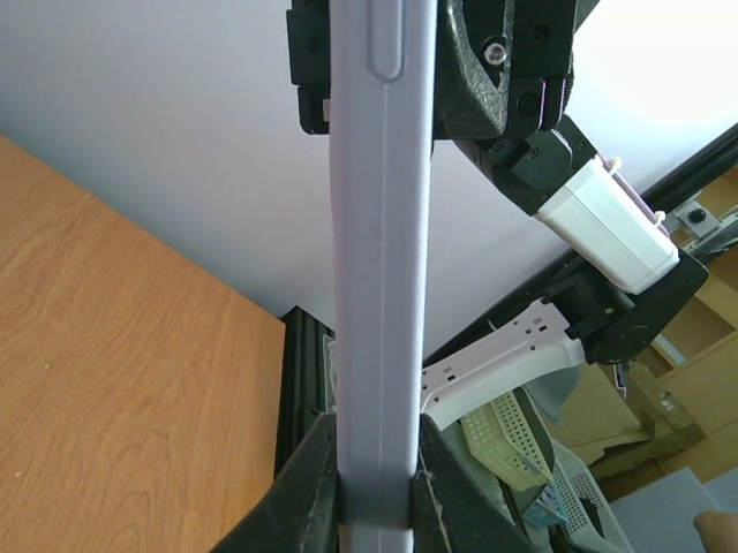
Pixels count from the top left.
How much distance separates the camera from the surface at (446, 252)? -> around 0.756m
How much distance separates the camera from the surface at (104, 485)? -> around 0.360m
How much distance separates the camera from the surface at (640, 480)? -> around 2.886m
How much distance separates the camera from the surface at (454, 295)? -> around 0.806m
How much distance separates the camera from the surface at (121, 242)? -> around 0.564m
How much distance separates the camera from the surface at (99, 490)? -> around 0.356m
